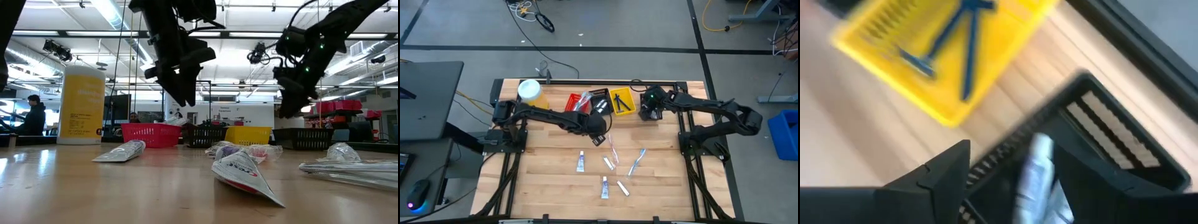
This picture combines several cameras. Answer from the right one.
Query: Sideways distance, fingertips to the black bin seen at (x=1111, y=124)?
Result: 8.2 cm to the right to line up with the black bin seen at (x=1111, y=124).
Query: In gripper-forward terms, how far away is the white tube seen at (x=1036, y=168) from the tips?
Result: 3.5 cm.
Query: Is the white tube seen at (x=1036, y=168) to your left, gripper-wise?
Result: no
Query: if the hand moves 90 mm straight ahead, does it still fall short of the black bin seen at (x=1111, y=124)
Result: no
